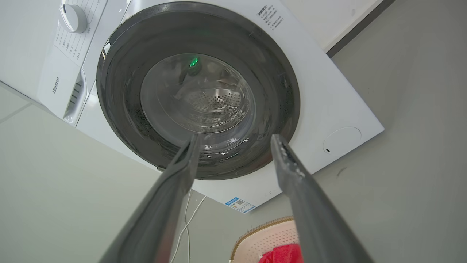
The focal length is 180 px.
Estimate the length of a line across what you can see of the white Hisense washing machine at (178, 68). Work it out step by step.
Physical span ≈ 86.1 cm
Endpoints: (60, 14), (353, 148)
Apparent span = sqrt((353 - 60)^2 + (148 - 14)^2) = 322 px
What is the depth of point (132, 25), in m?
0.317
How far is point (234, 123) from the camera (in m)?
0.541
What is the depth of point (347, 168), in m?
0.578
